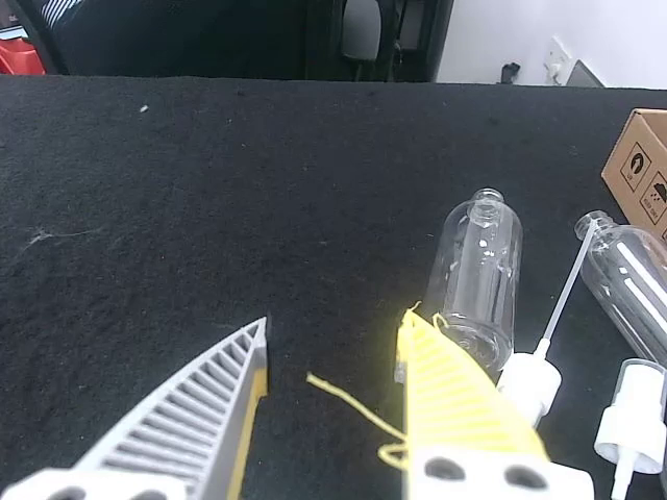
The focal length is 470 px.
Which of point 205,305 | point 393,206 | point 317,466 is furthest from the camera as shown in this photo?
point 393,206

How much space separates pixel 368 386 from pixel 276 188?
152mm

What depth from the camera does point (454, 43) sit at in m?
1.605

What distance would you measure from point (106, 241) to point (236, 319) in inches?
3.85

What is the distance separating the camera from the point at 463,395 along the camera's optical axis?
98 mm

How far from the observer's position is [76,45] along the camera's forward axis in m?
0.658

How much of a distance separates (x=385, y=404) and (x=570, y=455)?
78 mm

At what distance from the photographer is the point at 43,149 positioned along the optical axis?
1.108 feet

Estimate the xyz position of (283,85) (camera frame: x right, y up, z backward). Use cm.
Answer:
(-3.2, 13.9, -41.4)

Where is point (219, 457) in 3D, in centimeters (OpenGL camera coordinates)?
(-1.8, -3.8, -8.5)

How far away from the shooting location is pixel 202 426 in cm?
8.9

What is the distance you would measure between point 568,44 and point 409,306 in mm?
1437

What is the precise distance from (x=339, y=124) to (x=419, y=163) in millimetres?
75

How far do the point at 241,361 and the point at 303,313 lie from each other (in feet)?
0.434

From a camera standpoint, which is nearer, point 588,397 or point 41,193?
point 588,397

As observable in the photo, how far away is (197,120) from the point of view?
1.216 feet

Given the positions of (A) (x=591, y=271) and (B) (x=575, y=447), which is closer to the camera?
(B) (x=575, y=447)

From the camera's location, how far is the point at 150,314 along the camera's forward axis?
242 mm

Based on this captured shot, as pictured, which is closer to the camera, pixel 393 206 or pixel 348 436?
pixel 348 436

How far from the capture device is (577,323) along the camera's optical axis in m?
0.244

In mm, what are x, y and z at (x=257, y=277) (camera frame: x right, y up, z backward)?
(-35, -18, -260)

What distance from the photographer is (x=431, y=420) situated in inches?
3.64

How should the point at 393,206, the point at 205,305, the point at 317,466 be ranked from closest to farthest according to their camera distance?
1. the point at 317,466
2. the point at 205,305
3. the point at 393,206
